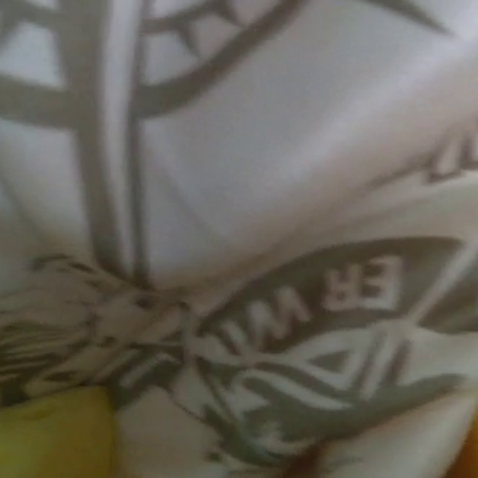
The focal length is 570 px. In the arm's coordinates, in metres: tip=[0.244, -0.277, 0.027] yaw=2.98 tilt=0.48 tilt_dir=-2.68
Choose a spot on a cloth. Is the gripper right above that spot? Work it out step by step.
Cloth: at (287, 151)
Where the gripper would land: (269, 413)
Error right in the picture ≈ -0.006 m (measured in the arm's xy plane; from this camera angle, the point appears right of the landing spot)
Error up in the picture ≈ 0.046 m
Picture right, in the arm's axes = (cos(yaw), sin(yaw)) = (cos(2.98), sin(2.98)) = (-0.987, 0.161)
Picture up, in the arm's axes = (-sin(yaw), cos(yaw)) = (-0.161, -0.987)
Move = error right * picture right + error up * picture up = -0.006 * (-0.987, 0.161) + 0.046 * (-0.161, -0.987) = (-0.001, -0.046) m
Goal = tip + move = (0.244, -0.277) + (-0.001, -0.046) = (0.243, -0.323) m
Distance to move = sqrt((-0.001)^2 + (-0.046)^2) = 0.046 m
Lined up (within 0.02 m)? 0.046 >= 0.02, so no
